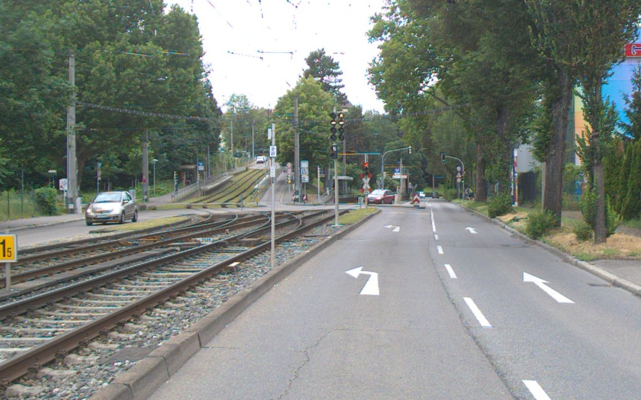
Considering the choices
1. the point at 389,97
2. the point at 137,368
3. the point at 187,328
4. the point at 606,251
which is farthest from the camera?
the point at 389,97

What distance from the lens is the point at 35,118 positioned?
4297 cm

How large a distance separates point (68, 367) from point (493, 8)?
75.6 feet

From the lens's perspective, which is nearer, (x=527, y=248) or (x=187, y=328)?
(x=187, y=328)

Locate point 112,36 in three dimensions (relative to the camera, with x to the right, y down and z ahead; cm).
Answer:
(-1745, -1314, 7618)

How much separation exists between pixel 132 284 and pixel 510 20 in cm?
1751

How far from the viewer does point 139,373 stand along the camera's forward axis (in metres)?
6.74

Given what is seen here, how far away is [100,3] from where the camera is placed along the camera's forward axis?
76.9m

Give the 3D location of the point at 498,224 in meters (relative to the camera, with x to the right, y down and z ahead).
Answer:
(8.35, 1.08, 41.29)

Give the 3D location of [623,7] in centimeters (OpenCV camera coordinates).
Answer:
(700, -424, 2009)

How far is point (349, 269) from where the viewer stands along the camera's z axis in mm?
18046

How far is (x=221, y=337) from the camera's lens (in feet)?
30.4

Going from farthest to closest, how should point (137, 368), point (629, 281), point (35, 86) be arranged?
point (35, 86), point (629, 281), point (137, 368)

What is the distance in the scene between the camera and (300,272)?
1711 centimetres

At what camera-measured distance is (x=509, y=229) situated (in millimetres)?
35726

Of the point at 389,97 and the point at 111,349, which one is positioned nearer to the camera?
the point at 111,349

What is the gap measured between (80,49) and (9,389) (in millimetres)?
69481

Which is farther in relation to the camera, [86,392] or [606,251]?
[606,251]

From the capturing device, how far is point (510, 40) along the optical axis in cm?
2829

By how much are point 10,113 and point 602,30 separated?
32601mm

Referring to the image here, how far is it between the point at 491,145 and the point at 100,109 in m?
32.8

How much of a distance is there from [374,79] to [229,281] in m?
54.2

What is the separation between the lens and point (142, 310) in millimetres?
11437
